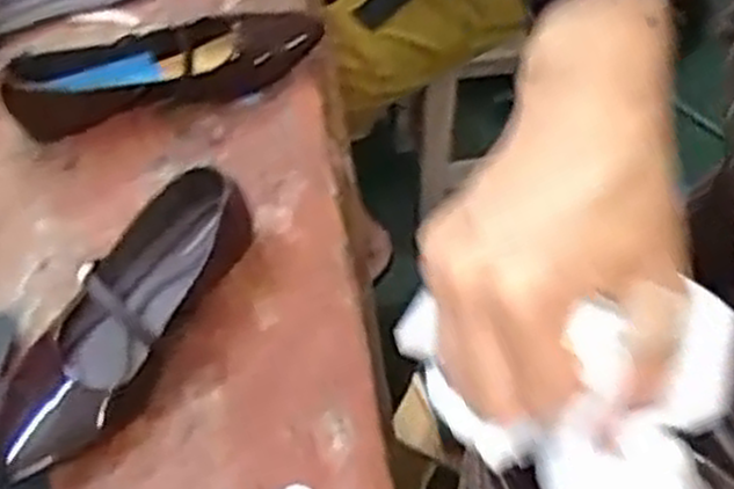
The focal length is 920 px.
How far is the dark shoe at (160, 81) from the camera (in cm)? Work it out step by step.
Edges: (3, 103), (322, 36)
True size parallel to the image plane ≈ 26.4 cm
Apparent size = √((322 − 3)² + (103 − 36)²) = 326 px
Distance = focal length × true size ÷ apparent size = 920 × 26.4 ÷ 326 = 74.5 cm
